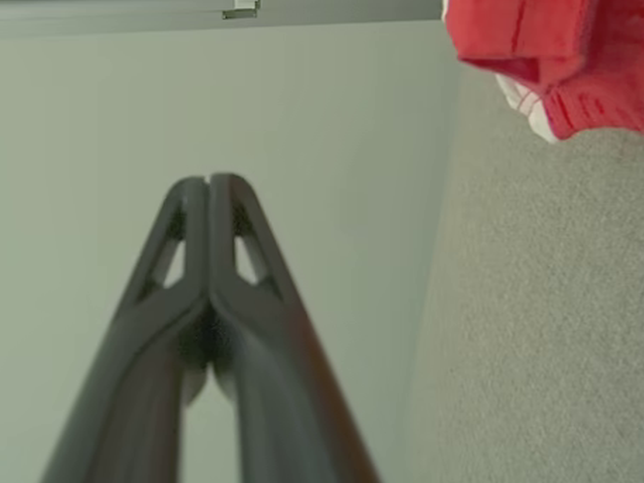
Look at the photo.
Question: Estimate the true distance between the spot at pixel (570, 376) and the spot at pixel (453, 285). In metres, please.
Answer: roughly 0.114m

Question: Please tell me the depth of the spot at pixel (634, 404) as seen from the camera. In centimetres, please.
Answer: The depth is 24.2cm.

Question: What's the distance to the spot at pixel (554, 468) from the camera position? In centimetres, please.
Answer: Depth: 29.4cm.

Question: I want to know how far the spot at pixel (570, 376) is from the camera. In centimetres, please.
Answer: Depth: 27.7cm.

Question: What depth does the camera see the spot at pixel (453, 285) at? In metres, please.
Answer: The depth is 0.387m.

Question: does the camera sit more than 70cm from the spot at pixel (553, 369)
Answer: no

